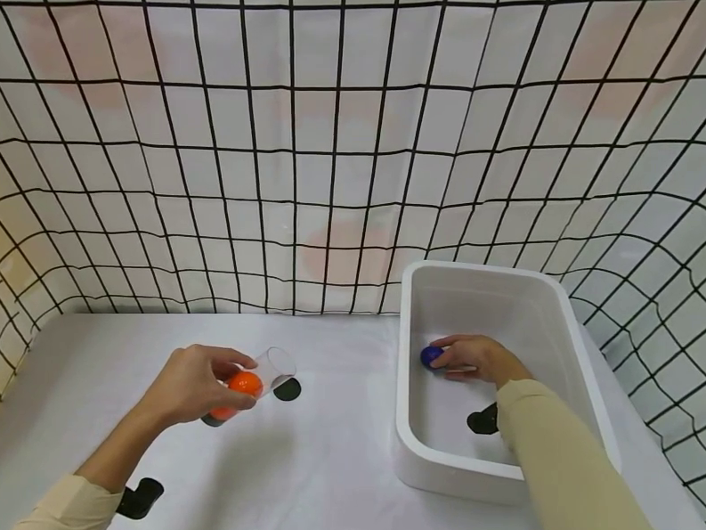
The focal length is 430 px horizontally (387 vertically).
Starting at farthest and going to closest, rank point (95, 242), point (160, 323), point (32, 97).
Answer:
point (160, 323) → point (95, 242) → point (32, 97)

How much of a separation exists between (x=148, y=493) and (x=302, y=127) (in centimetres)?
47.5

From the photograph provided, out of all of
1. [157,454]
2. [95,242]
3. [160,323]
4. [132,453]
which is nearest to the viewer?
[132,453]

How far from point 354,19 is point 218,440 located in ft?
2.045

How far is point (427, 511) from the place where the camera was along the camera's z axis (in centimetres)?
56.7

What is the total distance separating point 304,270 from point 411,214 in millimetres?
199

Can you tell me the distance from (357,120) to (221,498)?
0.574m

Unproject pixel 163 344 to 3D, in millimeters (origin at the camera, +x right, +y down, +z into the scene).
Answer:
(-339, 158, 730)

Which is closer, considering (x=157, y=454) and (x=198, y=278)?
(x=157, y=454)

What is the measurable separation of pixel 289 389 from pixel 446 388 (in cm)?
25.3

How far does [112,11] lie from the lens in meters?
0.439

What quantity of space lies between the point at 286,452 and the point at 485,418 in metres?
0.281

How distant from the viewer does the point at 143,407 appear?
37.5cm

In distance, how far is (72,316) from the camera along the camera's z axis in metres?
0.757

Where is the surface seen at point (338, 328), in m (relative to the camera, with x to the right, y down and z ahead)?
(-0.026, 0.128, 0.780)

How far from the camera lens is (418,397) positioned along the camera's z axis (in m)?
0.685

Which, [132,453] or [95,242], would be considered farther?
[95,242]

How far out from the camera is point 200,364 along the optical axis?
0.434 meters

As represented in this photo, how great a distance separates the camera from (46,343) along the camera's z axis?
0.700m

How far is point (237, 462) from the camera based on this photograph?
59.1 centimetres

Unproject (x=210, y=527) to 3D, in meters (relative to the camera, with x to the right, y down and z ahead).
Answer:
(-0.181, 0.374, 0.519)

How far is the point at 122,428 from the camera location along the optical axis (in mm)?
356
